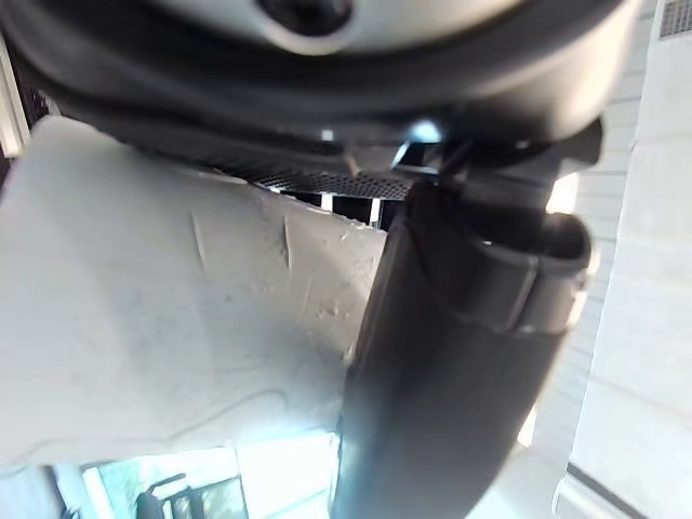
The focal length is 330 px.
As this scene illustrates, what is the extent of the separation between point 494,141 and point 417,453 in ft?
0.19

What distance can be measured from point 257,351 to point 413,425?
42mm

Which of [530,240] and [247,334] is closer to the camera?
[530,240]

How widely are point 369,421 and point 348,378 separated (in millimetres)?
11

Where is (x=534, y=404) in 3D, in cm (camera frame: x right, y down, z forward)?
(3.3, 2.5, 6.1)

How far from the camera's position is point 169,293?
7.5 cm

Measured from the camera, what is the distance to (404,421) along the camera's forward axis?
0.201 feet

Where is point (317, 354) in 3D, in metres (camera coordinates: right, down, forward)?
(-0.011, 0.021, 0.085)

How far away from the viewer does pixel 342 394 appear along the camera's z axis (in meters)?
0.08

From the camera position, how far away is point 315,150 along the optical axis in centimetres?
5.5

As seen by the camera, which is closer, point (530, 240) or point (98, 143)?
point (530, 240)

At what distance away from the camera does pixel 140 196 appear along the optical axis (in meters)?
0.08

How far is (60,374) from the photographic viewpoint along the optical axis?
61 mm

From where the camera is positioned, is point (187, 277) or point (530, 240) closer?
point (530, 240)

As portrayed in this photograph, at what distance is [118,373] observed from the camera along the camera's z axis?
0.214 feet

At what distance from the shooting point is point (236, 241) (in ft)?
0.29

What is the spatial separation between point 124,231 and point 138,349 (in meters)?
0.03

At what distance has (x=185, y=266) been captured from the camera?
0.08 m

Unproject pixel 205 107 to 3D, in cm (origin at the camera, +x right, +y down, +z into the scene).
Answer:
(-2.3, -2.4, 4.8)
